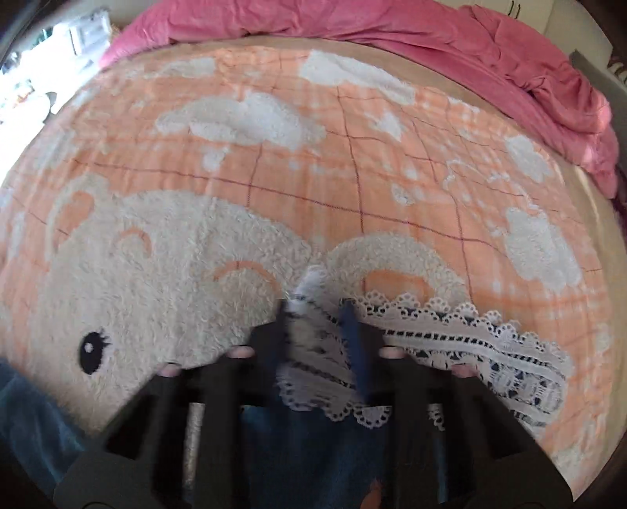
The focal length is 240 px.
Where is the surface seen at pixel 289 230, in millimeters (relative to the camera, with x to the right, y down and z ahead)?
(-14, -11, 140)

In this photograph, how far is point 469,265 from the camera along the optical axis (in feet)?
0.446

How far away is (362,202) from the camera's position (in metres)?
0.152

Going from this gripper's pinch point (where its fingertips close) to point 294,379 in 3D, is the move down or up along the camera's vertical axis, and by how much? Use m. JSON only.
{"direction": "down", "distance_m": 0.024}

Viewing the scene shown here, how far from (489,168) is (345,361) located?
0.774 feet

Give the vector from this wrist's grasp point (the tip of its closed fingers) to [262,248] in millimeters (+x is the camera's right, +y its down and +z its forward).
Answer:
(-30, -37, 5)

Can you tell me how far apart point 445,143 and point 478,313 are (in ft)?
0.542

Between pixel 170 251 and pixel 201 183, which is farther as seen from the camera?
pixel 201 183

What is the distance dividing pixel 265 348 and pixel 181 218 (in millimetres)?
104

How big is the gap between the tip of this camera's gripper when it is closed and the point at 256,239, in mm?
54

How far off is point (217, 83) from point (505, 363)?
38.5 cm

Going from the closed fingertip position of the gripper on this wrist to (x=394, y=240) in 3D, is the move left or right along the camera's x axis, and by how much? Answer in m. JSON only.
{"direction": "right", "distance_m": 0.048}

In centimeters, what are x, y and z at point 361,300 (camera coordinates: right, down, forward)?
(2.6, 2.7, 12.3)

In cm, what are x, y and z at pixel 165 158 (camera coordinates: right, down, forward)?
(-12.2, -7.6, 16.3)

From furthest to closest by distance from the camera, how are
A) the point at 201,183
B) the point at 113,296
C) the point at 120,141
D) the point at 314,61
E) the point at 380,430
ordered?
the point at 314,61 → the point at 120,141 → the point at 201,183 → the point at 113,296 → the point at 380,430

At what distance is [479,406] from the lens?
4.9 cm

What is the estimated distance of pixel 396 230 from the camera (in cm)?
14.4

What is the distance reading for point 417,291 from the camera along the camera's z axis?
0.127m

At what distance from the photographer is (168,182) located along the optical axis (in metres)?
0.152

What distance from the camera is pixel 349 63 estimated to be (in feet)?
0.739

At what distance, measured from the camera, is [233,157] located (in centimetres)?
16.5

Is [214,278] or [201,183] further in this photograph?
[201,183]

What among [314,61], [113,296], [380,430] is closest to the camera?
[380,430]

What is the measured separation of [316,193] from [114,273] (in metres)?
0.146

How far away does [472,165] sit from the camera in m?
0.187

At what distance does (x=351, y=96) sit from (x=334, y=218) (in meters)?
0.156

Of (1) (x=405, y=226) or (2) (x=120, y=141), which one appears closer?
(1) (x=405, y=226)
